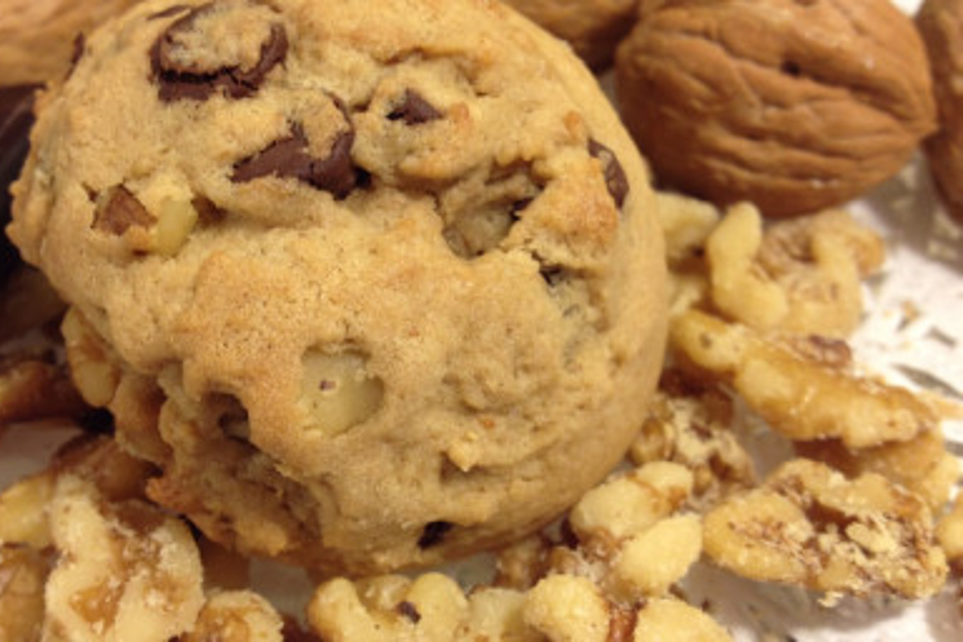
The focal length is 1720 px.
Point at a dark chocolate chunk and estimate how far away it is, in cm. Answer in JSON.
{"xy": [304, 164], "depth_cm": 17.3}
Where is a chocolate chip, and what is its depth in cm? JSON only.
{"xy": [206, 78], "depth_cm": 17.8}
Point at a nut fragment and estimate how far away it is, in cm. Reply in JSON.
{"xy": [801, 384], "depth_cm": 19.9}
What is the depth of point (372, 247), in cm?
17.4
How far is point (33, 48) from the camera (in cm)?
22.9
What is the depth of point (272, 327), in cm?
17.0
